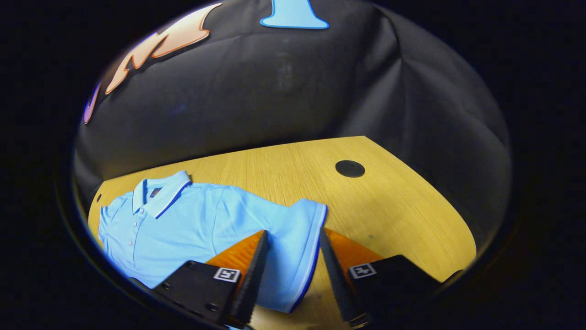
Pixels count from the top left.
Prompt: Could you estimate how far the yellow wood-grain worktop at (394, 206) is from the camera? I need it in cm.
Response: That's 16.2 cm.

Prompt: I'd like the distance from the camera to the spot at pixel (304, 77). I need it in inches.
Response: 10.3 in, roughly.

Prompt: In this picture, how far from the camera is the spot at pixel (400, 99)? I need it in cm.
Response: Roughly 37.2 cm from the viewpoint.

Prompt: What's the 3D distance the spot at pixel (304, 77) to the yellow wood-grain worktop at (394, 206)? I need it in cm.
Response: I'd say 32.5 cm.

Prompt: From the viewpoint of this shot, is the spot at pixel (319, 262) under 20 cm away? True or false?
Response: True.

